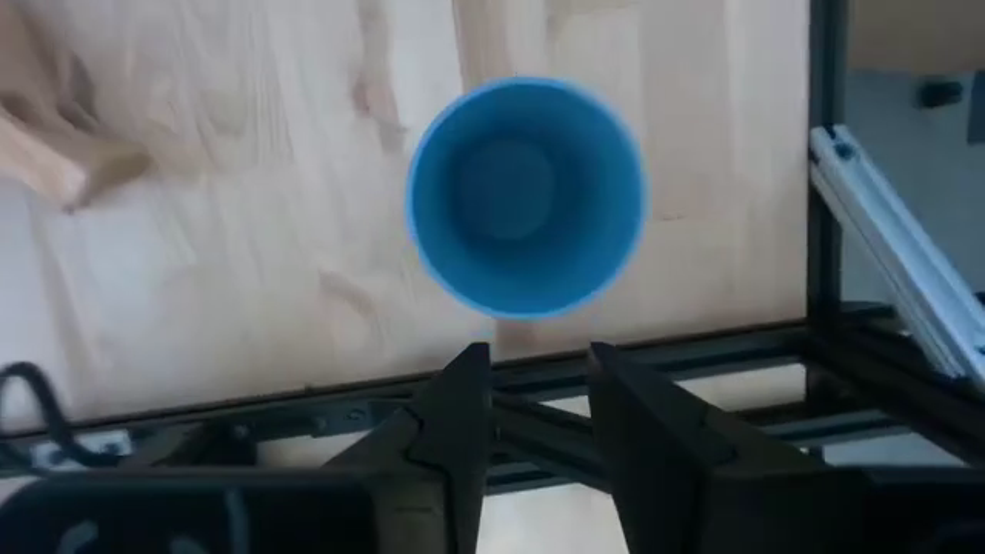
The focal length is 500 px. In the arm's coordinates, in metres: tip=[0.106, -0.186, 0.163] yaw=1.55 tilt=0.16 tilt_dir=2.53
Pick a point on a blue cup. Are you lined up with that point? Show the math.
Blue cup: at (528, 186)
Going straight down, the gripper lands at: (508, 294)
Error right in the picture ≈ 0.020 m
Error up in the picture ≈ 0.034 m
Picture right, in the arm's axes = (cos(yaw), sin(yaw)) = (cos(1.55), sin(1.55)) = (0.021, 1.000)
Picture up, in the arm's axes = (-sin(yaw), cos(yaw)) = (-1.000, 0.021)
Move = error right · picture right + error up · picture up = 0.020 · (0.021, 1.000) + 0.034 · (-1.000, 0.021) = (-0.034, 0.021) m
New position = tip + move = (0.106, -0.186) + (-0.034, 0.021) = (0.072, -0.165) m
Length of the move = √((-0.034)² + 0.021²) = 0.040 m
Lined up (within 0.02 m)? 0.040 ≥ 0.02, so no
